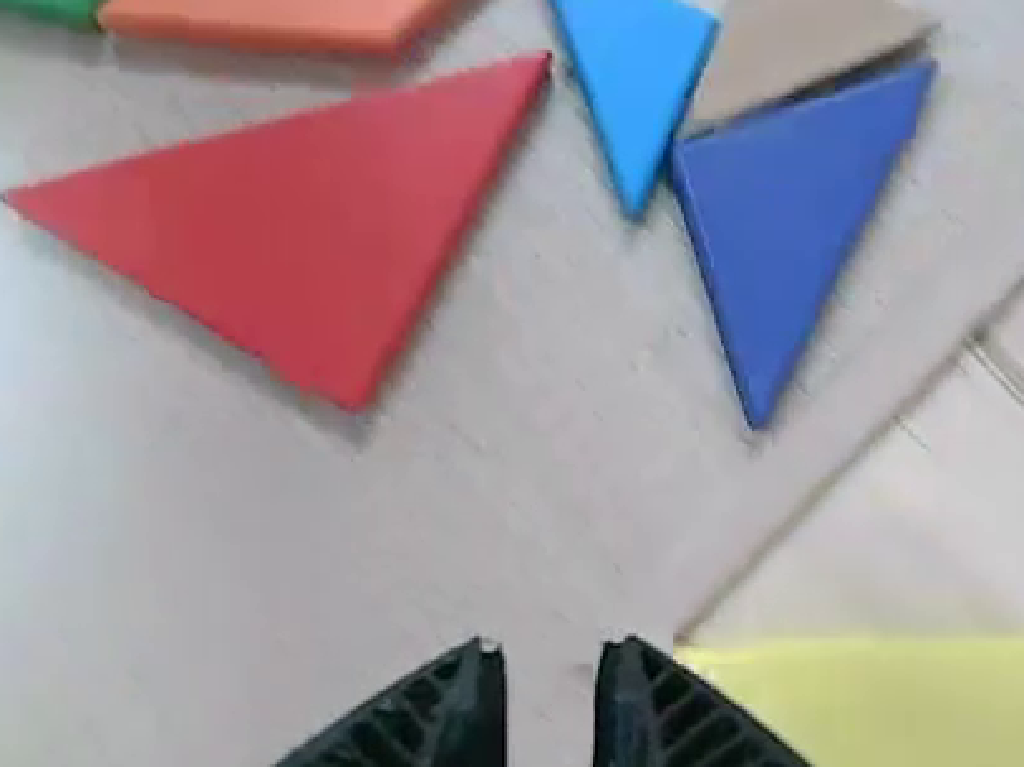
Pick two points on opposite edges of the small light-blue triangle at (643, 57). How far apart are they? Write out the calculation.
True size ~ 2.5 cm
Endpoints: (577, 81), (714, 32)
Size in the image = sqrt((714 - 577)**2 + (81 - 32)**2) = 145 px
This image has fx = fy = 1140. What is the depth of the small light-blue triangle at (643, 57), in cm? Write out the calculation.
Distance = focal length * true size / size in the image = 1140 * 2.5 / 145 = 19.7 cm
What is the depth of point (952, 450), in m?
0.20
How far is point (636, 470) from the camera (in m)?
0.20
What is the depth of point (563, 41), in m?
0.20
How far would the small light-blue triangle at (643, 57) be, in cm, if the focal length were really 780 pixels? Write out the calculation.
Distance = focal length * true size / size in the image = 780 * 2.5 / 145 = 13.4 cm
